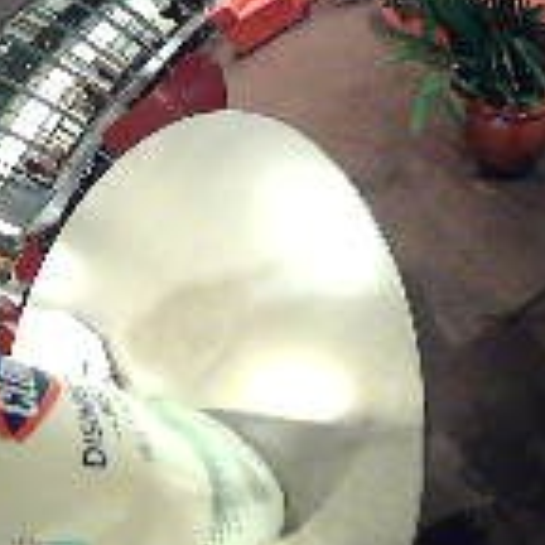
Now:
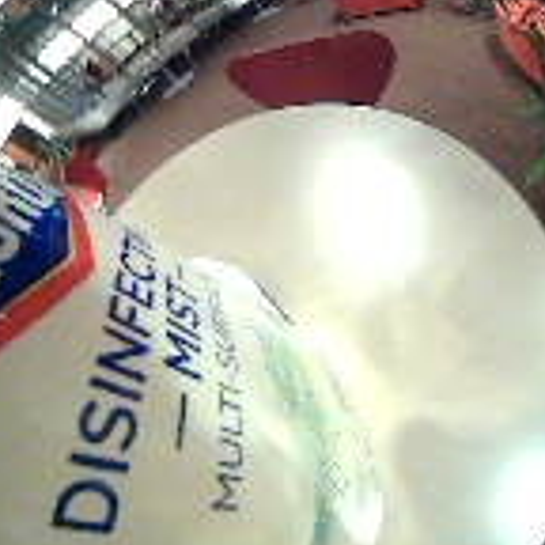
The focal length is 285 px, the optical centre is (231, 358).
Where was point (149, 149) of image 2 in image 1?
hidden
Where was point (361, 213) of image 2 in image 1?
[132, 227]
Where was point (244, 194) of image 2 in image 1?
[78, 251]
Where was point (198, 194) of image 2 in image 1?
[60, 263]
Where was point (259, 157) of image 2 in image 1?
[92, 212]
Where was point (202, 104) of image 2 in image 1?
hidden
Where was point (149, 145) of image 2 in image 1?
hidden
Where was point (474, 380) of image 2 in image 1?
[206, 354]
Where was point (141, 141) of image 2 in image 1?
hidden
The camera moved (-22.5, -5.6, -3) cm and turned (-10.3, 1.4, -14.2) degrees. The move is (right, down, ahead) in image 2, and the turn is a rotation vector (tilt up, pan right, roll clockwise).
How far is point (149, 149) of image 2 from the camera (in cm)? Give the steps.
Match in image 1: hidden, so can't triangulate
Depth ≈ 239.4 cm
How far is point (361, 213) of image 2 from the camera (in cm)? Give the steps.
Match in image 1: (132, 227)
Lens distortion: too large to triangulate
Depth ≈ 29.4 cm
